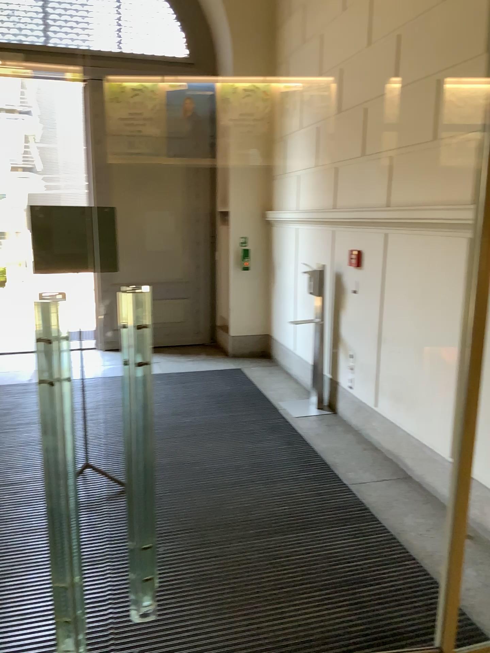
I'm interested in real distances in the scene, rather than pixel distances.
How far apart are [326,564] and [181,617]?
0.80 m

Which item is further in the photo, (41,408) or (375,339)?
(375,339)

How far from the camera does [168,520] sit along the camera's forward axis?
3170 millimetres

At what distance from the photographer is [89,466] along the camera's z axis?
3781 millimetres

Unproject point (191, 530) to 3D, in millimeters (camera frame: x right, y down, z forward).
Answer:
(-298, 1196, 3070)

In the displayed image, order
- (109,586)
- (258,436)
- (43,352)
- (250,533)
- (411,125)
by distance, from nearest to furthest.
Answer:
(43,352), (109,586), (250,533), (411,125), (258,436)

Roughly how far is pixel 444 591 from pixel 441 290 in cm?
181

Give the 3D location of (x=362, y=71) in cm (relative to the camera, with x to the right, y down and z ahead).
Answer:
(89, -186, 407)

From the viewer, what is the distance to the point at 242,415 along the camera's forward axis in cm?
485

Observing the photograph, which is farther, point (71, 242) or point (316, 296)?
point (316, 296)

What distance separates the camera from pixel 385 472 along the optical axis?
149 inches

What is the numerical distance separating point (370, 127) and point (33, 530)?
3464 mm

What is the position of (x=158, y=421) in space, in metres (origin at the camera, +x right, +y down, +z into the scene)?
(-0.74, 0.87, 4.66)

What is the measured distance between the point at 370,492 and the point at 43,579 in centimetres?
200

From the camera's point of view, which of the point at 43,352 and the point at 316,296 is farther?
the point at 316,296

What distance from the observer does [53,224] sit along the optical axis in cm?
325

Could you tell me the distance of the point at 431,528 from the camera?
122 inches

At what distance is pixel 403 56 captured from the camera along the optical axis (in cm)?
354

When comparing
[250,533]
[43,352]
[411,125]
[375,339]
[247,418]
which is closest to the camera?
[43,352]

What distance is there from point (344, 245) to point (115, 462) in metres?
2.46

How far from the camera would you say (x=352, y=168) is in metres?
4.25

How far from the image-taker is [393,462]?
12.7ft

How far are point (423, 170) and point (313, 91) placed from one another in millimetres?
1991
